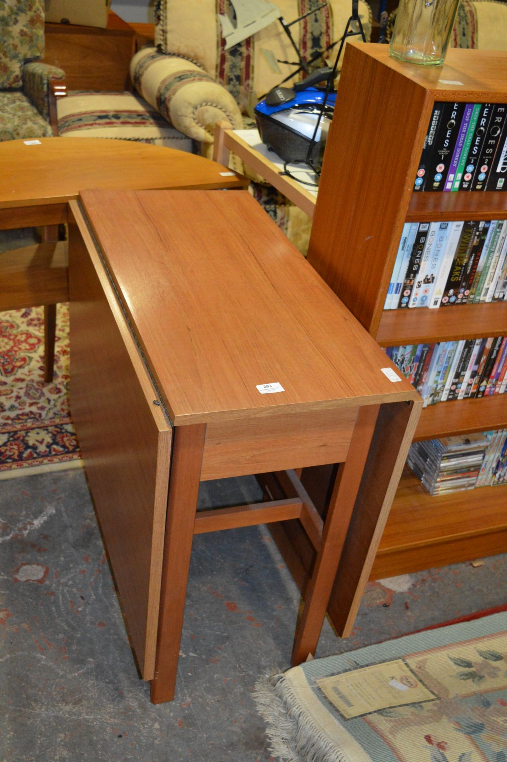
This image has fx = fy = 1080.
The depth of the patterned cushion seen at (116,119) is four hundred thirty centimetres.
The distance between the lens and the cream bolster cushion seen at (183,94) is three hundred ninety-five centimetres.
Between the tapered wooden table leg seen at (176,554) and the spot at pixel (209,581), the lens is nearest to the tapered wooden table leg seen at (176,554).
The spot at pixel (273,369) sits two hundred twenty-one centimetres from the camera.
